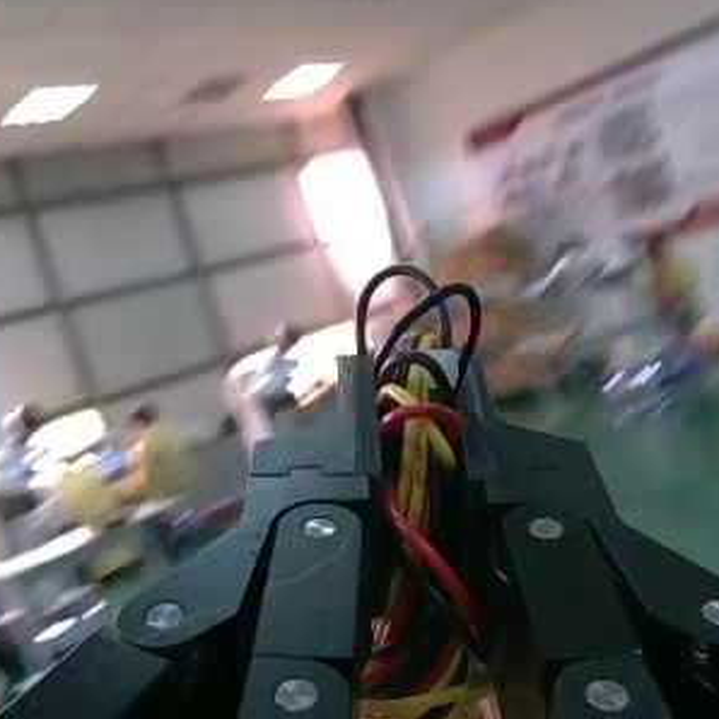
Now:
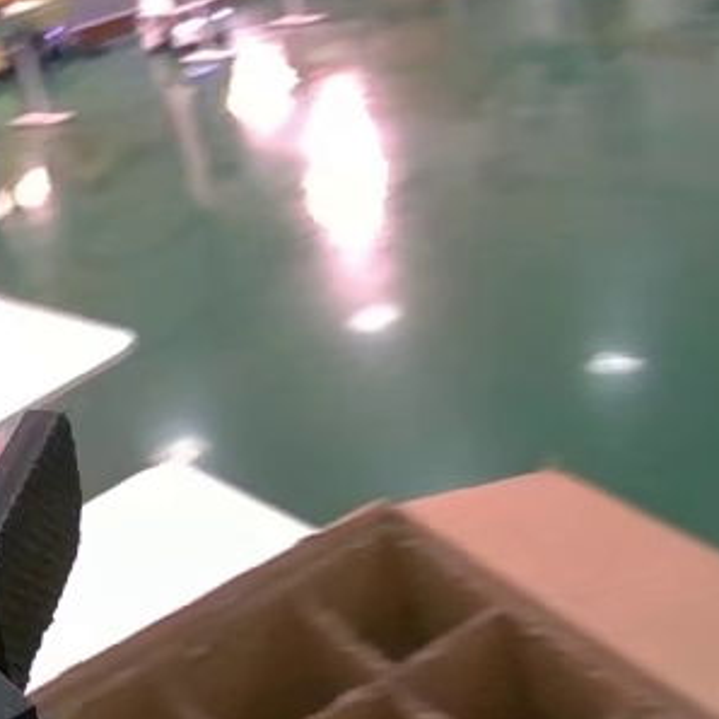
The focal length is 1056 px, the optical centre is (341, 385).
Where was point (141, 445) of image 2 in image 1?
out of view
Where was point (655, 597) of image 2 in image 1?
out of view
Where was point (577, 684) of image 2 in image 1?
out of view
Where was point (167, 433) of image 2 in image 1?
out of view
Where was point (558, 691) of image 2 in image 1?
out of view
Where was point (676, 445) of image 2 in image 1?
out of view
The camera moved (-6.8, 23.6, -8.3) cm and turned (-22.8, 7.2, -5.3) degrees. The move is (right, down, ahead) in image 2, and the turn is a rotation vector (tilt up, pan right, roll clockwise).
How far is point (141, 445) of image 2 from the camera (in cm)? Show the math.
In image 1: out of view, so can't triangulate
Estimated depth ≈ 258.6 cm
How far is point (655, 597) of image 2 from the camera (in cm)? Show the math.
In image 1: out of view, so can't triangulate
Estimated depth ≈ 53.8 cm
